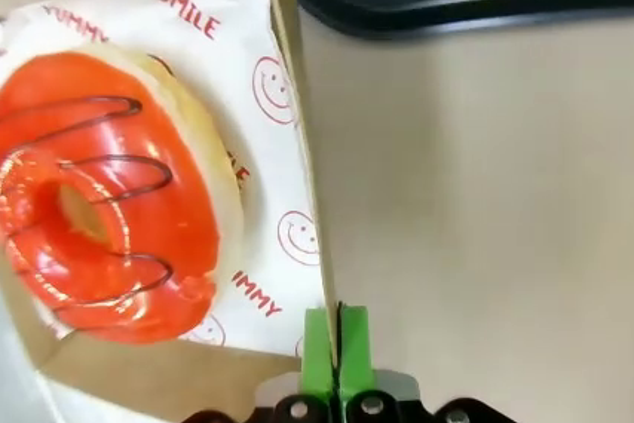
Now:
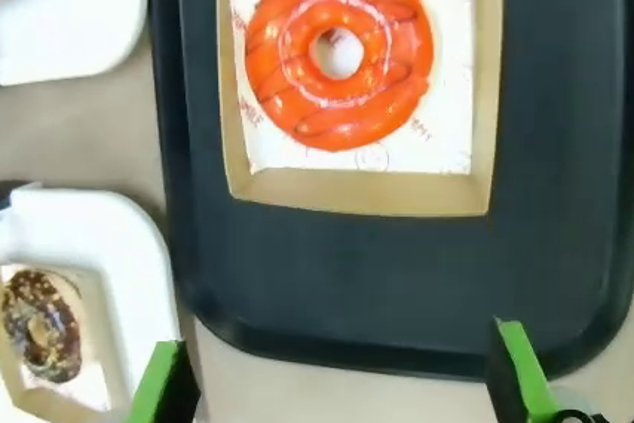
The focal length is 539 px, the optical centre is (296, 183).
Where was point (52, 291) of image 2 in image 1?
hidden
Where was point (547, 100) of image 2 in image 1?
out of view
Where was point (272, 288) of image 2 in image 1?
out of view
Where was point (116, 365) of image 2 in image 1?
hidden
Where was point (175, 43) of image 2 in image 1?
out of view
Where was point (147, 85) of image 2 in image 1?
out of view
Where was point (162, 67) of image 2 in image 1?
out of view
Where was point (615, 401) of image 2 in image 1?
out of view
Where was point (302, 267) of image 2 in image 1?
out of view
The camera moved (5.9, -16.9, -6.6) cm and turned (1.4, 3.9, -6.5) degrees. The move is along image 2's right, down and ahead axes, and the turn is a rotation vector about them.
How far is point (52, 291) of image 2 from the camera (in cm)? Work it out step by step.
Same point in image 1: hidden, so can't triangulate
Depth ≈ 35.6 cm
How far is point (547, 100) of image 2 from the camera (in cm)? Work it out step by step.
Same point in image 1: out of view, so can't triangulate
Depth ≈ 24.7 cm
